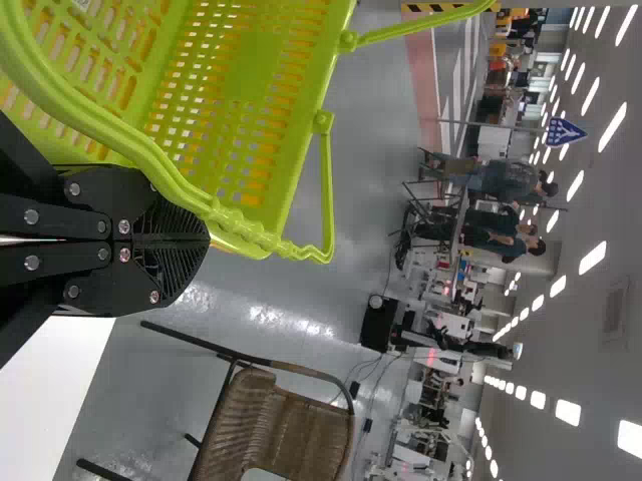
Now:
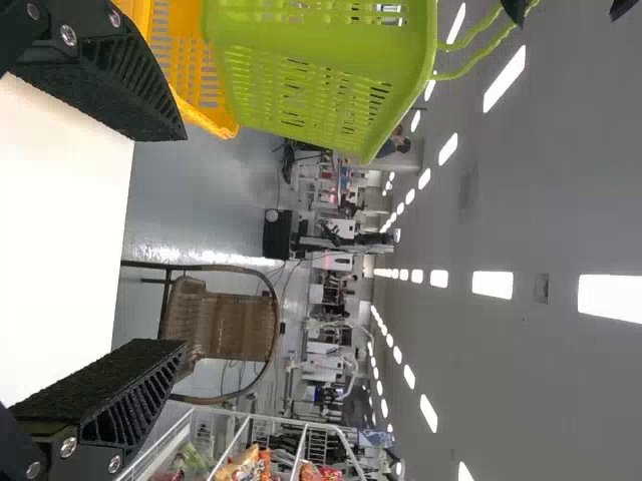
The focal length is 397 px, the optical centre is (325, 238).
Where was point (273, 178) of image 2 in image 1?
[384, 262]
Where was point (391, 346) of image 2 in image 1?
[495, 476]
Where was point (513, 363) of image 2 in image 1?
out of view
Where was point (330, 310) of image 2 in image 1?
[427, 412]
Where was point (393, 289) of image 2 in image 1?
[506, 405]
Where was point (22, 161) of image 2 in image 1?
out of view
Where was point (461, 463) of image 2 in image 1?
out of view
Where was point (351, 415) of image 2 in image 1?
out of view
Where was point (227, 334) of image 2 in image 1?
[288, 444]
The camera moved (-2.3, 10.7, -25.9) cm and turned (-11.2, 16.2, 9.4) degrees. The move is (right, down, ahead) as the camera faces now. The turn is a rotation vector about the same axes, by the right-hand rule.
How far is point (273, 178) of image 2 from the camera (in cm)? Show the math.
Same point in image 1: (384, 262)
Lens distortion: small
Corrected for the turn = (384, 262) rotated by (11.2, -16.2, -9.4) degrees = (268, 183)
Disparity in x = 268 - 273 = -5 px, too small to triangulate
Estimated depth ≈ 487.5 cm
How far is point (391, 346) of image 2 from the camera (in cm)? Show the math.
Same point in image 1: (495, 476)
Lens distortion: small
Corrected for the turn = (495, 476) rotated by (11.2, -16.2, -9.4) degrees = (390, 350)
Disparity in y = 350 - 346 = 4 px, too small to triangulate
Estimated depth ≈ 898.4 cm
